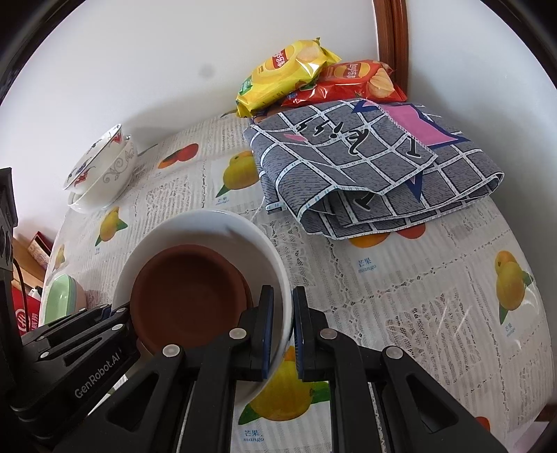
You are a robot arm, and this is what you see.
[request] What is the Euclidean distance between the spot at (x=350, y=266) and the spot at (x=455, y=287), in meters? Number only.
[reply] 0.103
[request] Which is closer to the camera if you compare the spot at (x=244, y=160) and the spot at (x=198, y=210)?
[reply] spot at (x=198, y=210)
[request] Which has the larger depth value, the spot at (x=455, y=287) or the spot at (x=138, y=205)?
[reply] spot at (x=138, y=205)
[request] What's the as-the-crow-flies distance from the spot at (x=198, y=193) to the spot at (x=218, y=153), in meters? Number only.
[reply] 0.083
